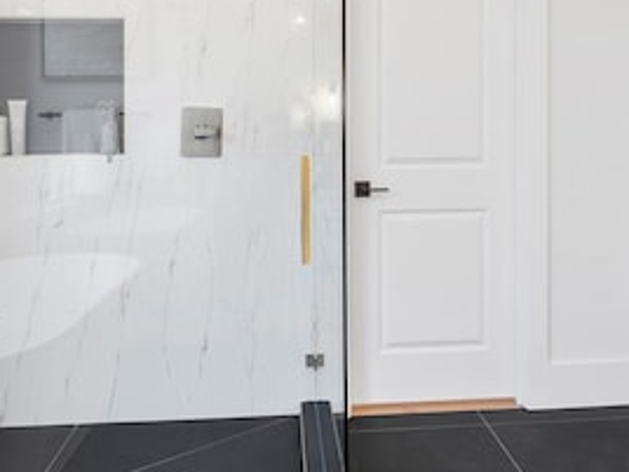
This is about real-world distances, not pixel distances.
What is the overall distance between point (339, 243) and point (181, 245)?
42 cm

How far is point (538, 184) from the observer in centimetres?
272

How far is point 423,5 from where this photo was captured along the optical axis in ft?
8.94

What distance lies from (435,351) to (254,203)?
4.22 feet

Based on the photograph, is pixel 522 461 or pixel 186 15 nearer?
pixel 186 15

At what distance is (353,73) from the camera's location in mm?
2733

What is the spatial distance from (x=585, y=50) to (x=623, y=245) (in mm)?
793

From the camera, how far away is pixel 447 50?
276 centimetres

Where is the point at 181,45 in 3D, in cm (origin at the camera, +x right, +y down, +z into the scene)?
(-35, -51, 188)

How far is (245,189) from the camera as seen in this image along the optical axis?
1967mm

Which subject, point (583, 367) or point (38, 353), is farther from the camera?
point (583, 367)

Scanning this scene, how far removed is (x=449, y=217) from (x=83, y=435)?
1.60 metres

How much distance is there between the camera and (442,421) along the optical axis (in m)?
2.78

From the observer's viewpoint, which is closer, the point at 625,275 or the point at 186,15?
the point at 186,15

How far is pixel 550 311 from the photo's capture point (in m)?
2.81

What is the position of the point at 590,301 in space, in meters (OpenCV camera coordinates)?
(1.10, 0.25, 2.81)

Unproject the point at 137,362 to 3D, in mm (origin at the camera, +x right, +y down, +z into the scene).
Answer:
(-457, 321, 1957)

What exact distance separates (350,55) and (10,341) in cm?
156

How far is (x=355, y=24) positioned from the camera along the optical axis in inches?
107

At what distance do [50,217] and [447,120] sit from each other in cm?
157

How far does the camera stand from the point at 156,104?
1884mm
